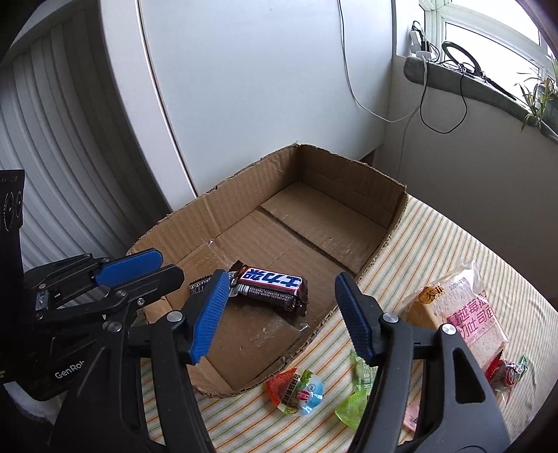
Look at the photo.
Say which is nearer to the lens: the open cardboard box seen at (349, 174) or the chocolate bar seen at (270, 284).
the chocolate bar
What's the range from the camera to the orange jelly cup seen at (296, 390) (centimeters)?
12.5 cm
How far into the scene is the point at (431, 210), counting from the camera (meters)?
0.256 m
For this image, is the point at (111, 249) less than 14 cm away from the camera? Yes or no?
no
